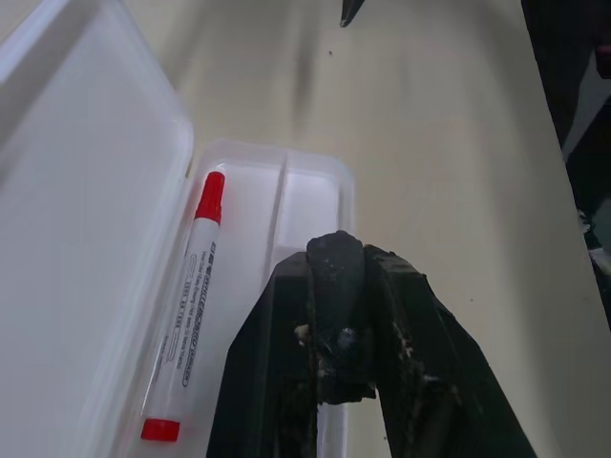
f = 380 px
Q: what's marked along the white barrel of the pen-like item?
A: dark printed lettering
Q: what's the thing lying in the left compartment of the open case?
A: it's a marker with a white body and a red cap.
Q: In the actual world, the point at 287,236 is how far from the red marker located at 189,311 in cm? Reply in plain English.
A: A string stretched from the point at 287,236 to the red marker located at 189,311 would measure 6.1 cm.
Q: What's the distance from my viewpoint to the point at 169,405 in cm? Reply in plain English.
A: The range from the camera to the point at 169,405 is 14.3 cm.
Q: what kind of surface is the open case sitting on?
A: it's on a plain, pale cream-coloured tabletop.
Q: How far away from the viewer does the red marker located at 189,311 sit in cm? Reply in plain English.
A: The distance between the lens and the red marker located at 189,311 is 16.2 cm.
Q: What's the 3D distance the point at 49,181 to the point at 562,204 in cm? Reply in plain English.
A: Measured in 3D, the distance from the point at 49,181 to the point at 562,204 is 26.7 cm.
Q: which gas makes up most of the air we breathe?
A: nitrogen
